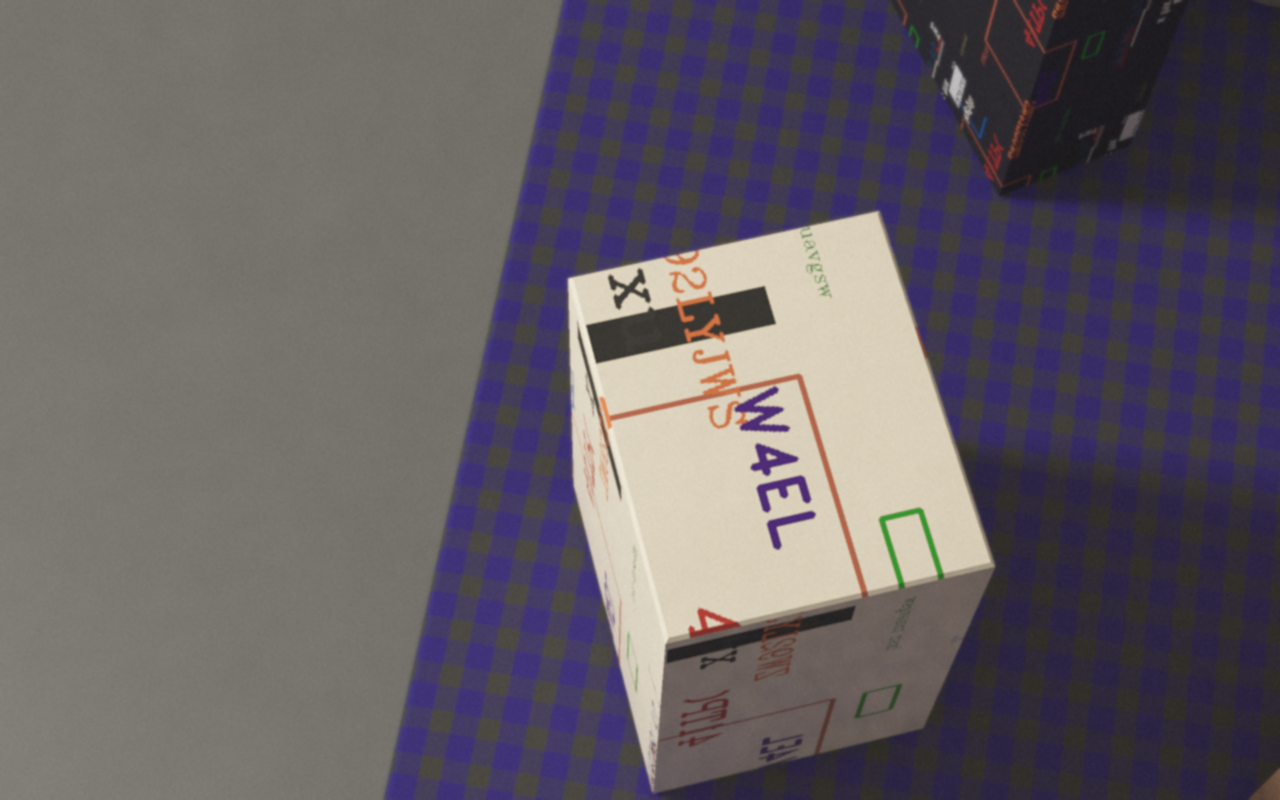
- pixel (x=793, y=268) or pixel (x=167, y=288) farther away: pixel (x=167, y=288)
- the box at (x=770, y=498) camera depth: 46.5 cm
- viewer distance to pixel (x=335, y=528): 147.3 cm
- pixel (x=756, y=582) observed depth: 45.8 cm
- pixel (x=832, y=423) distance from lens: 47.1 cm
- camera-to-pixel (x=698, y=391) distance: 47.4 cm
